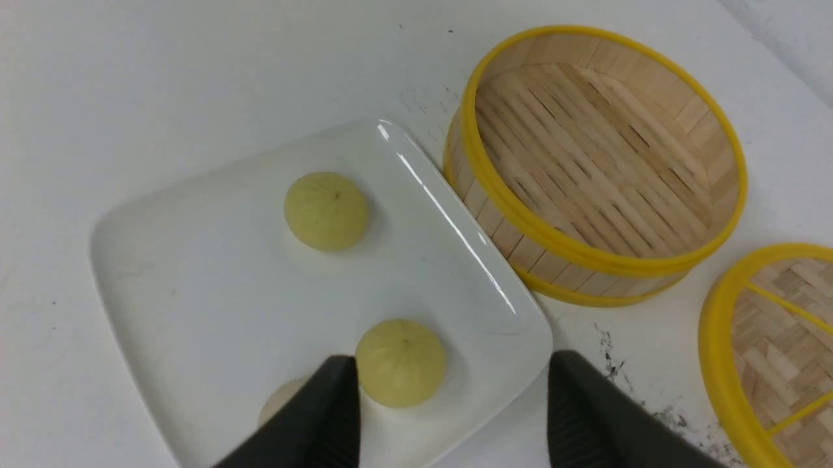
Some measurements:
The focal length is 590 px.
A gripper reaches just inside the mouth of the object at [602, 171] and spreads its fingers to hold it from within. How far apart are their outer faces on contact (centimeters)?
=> 21.3cm
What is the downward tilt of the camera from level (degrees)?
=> 58°
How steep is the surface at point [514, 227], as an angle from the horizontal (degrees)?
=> 88°
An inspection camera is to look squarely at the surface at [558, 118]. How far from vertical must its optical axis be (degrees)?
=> 1°
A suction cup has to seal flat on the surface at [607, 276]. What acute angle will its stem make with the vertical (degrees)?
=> 90°
